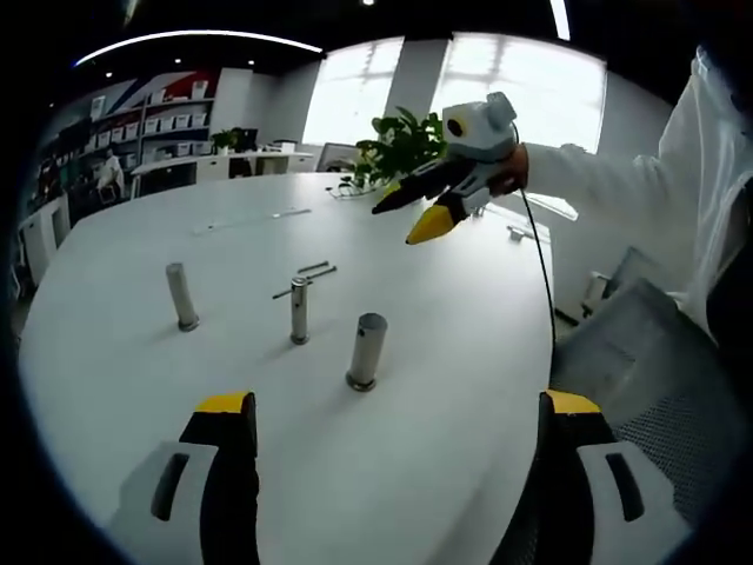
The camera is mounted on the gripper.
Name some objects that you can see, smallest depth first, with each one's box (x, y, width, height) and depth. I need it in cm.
metal cylinder: [346, 313, 42, 79], 16.0 cm
metal cylinder: [291, 277, 18, 68], 21.1 cm
green potted plant: [340, 107, 106, 85], 75.7 cm
green potted plant: [212, 129, 26, 26], 217.4 cm
white storage box: [193, 141, 19, 14], 310.7 cm

